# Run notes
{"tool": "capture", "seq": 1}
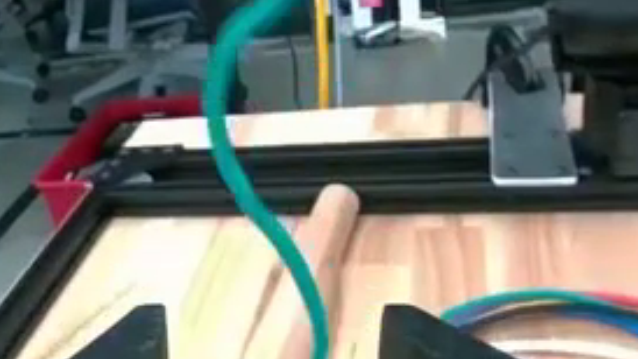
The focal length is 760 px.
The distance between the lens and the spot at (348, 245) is 504 mm.
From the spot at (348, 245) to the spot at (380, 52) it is 2771 mm.
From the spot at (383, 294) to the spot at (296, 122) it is 269 mm.
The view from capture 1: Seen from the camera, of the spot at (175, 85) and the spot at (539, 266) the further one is the spot at (175, 85).
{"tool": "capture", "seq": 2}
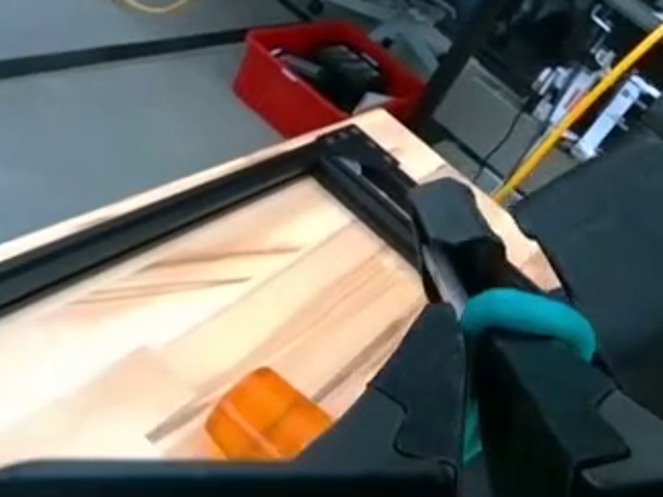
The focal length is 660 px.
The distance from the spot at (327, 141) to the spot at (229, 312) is 210 mm.
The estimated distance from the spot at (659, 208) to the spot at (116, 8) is 2362 mm.
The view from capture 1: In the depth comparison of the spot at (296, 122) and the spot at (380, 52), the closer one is the spot at (296, 122).
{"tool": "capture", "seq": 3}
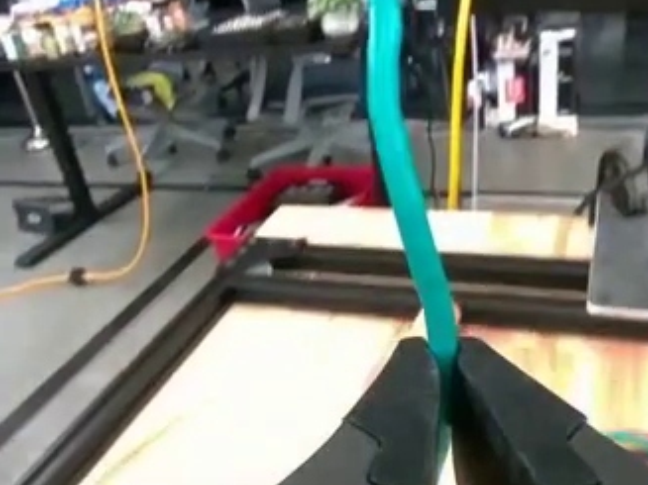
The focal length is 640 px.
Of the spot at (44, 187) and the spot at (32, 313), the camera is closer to the spot at (32, 313).
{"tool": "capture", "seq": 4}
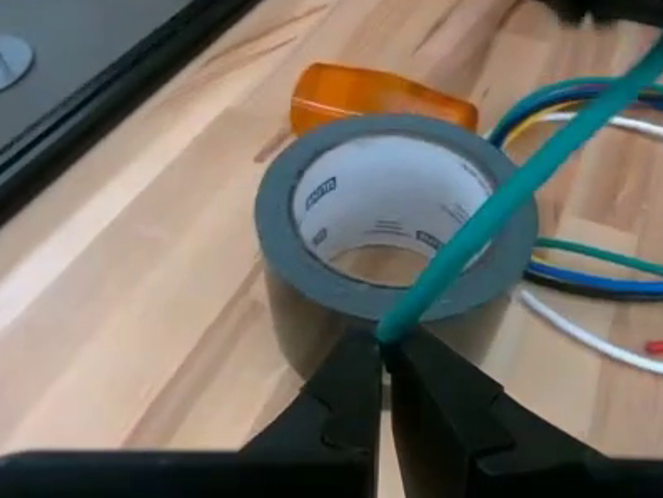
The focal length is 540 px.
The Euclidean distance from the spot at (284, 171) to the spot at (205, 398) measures 104 mm.
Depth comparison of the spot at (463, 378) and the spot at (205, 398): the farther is the spot at (205, 398).
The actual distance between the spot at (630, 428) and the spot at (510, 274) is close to 100 mm.
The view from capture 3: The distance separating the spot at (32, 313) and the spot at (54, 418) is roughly 636 mm.
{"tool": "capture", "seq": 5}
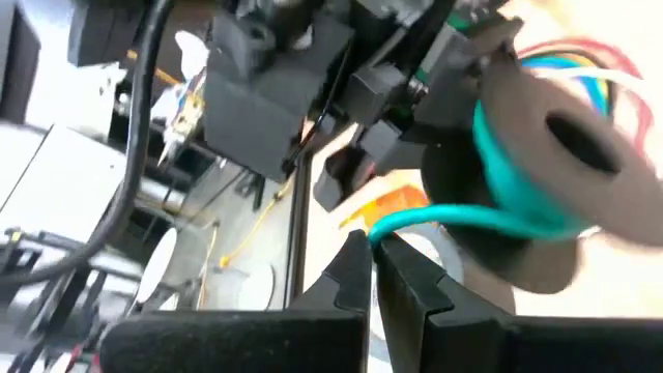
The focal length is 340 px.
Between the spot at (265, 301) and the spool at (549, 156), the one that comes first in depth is the spool at (549, 156).
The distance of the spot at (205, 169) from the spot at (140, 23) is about 5092 mm.
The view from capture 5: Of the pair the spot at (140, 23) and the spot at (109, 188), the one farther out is the spot at (109, 188).
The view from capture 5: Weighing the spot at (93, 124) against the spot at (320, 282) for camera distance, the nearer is the spot at (320, 282).
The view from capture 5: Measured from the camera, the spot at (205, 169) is 4875 mm away.
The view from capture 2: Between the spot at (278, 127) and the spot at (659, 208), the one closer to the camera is the spot at (659, 208).
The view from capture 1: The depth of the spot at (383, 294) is 456 mm.
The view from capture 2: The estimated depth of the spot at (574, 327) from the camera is 90 mm.
